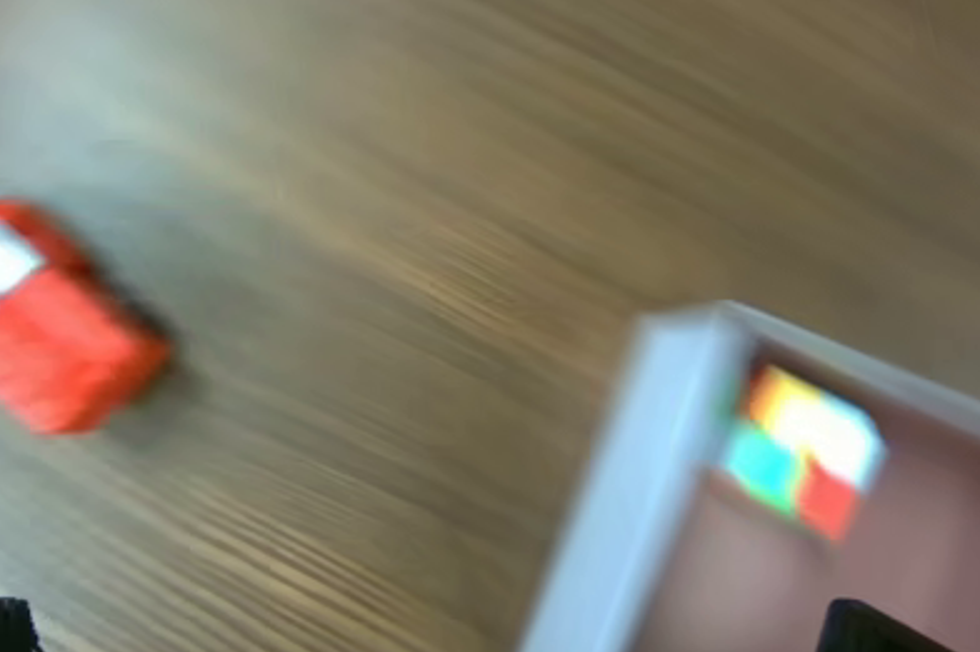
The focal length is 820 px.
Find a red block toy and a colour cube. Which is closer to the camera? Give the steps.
Red block toy: pixel (6, 298), depth ≈ 29.5 cm
Colour cube: pixel (806, 450), depth ≈ 33.8 cm
Comparison: 29.5 < 33.8
Closer to the camera: red block toy
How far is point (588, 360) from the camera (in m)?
0.383
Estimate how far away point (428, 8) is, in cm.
38.0
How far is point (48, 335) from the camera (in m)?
0.296
